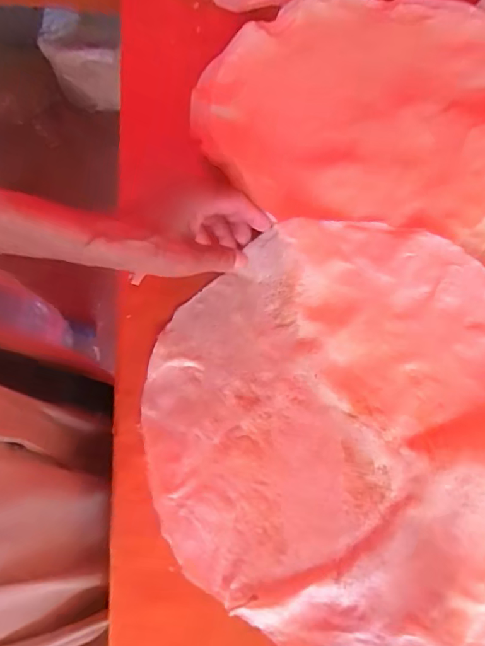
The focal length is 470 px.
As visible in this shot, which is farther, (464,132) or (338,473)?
(464,132)

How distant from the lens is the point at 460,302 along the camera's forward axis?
40.4cm

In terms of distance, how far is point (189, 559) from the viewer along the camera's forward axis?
14.86 inches

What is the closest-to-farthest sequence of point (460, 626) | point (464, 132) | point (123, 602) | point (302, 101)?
point (460, 626)
point (123, 602)
point (464, 132)
point (302, 101)

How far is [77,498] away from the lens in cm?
41.7

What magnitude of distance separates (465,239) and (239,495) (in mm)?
303

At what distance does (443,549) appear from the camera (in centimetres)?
34.4

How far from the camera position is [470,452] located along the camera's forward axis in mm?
355

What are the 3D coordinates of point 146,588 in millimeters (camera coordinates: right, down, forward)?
(-72, 206, 382)

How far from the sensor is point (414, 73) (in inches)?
19.96

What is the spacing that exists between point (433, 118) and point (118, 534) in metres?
0.49

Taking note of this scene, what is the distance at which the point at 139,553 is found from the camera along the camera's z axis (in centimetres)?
39.2

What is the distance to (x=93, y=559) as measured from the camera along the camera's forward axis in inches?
16.89

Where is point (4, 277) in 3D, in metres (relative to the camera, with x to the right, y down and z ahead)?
(-0.507, -0.099, 1.098)

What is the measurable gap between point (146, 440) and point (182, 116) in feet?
1.18

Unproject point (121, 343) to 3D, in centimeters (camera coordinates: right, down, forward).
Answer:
(-10.9, 1.8, 45.8)

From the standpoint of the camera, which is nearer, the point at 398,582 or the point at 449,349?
the point at 398,582

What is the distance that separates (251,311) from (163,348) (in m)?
0.09

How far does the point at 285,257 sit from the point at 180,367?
0.14 m

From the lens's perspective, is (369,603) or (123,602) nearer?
(369,603)

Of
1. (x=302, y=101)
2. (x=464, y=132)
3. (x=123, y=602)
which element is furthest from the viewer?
(x=302, y=101)

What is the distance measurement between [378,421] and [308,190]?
23.2 cm

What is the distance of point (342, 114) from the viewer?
493 mm
